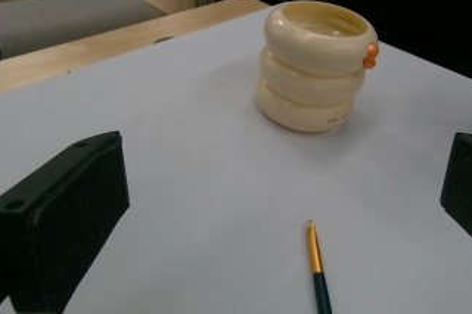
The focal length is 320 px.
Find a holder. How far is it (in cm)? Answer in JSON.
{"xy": [316, 64], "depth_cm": 26.3}
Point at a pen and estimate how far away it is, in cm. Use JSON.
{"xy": [317, 266], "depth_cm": 21.1}
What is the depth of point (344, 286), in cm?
21.0
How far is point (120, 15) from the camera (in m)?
1.98
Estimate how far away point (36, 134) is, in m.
0.27
